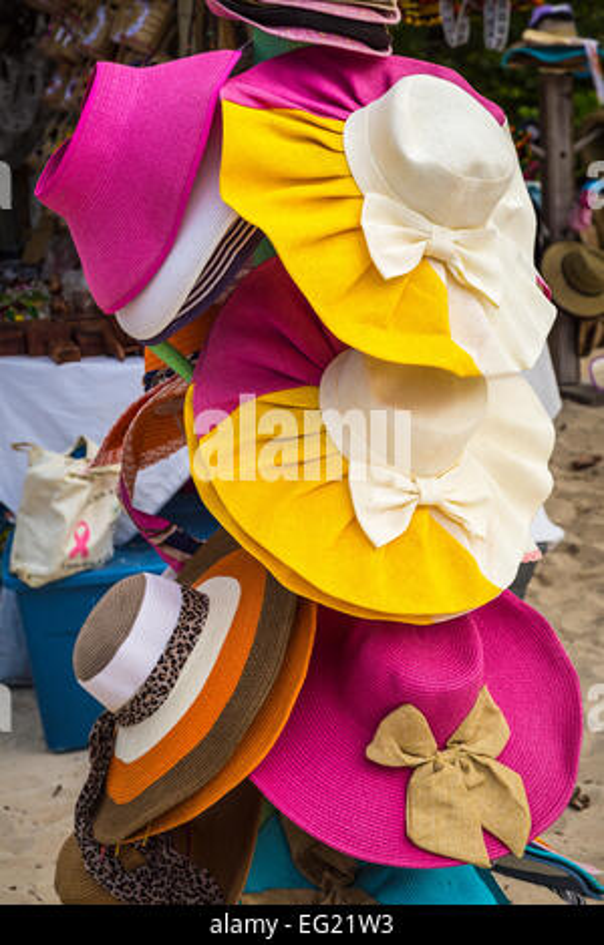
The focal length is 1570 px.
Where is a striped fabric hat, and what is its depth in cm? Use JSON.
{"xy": [188, 682], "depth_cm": 183.9}
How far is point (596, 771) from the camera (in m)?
3.15
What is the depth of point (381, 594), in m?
1.72
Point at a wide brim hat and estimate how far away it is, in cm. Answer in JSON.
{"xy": [311, 469], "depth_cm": 176.4}
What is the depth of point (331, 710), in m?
1.86
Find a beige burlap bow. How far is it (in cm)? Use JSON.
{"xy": [456, 783], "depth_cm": 180.3}
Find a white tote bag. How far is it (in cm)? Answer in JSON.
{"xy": [63, 513], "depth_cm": 315.4}
